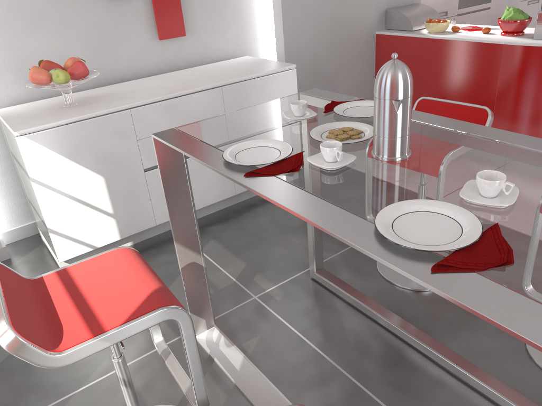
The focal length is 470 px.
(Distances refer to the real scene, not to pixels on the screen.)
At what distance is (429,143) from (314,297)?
46.8 inches

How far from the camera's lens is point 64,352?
44.2 inches

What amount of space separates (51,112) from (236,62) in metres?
1.41

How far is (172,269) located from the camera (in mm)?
2700

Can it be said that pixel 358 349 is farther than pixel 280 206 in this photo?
Yes

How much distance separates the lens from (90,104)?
270cm

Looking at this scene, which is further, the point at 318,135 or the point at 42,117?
the point at 42,117

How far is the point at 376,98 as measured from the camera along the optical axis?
128 cm

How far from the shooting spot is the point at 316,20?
3.78 meters

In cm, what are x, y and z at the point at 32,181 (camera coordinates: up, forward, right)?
(11, 245, -125)

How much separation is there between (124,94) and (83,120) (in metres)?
0.41

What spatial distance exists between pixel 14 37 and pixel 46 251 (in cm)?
131

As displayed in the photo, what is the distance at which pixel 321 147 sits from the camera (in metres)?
1.32

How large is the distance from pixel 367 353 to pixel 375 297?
0.38 m

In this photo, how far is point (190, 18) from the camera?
11.1 feet

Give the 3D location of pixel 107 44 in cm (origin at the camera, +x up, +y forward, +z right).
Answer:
(105, 310, -108)

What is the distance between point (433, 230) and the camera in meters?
0.98

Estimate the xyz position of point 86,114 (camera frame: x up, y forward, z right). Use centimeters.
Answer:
(47, 251, -99)

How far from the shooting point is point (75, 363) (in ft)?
6.91

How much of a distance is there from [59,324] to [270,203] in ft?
7.21

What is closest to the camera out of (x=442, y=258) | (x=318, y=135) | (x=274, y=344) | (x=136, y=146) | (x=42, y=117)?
(x=442, y=258)

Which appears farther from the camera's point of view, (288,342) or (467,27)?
(467,27)

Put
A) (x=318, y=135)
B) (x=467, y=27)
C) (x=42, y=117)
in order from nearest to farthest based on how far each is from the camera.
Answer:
(x=318, y=135) → (x=42, y=117) → (x=467, y=27)
